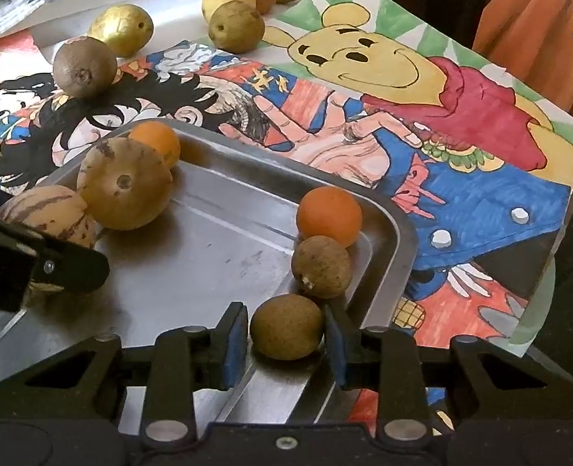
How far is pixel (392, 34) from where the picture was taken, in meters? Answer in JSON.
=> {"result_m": 0.415}
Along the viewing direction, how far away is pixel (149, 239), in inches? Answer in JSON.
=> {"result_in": 8.0}
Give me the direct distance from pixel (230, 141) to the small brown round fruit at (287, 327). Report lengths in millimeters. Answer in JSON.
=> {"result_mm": 141}
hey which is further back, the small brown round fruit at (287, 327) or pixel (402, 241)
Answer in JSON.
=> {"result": "pixel (402, 241)"}
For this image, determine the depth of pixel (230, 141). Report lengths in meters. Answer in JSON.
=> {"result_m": 0.245}
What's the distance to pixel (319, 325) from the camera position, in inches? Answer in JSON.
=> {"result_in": 5.7}
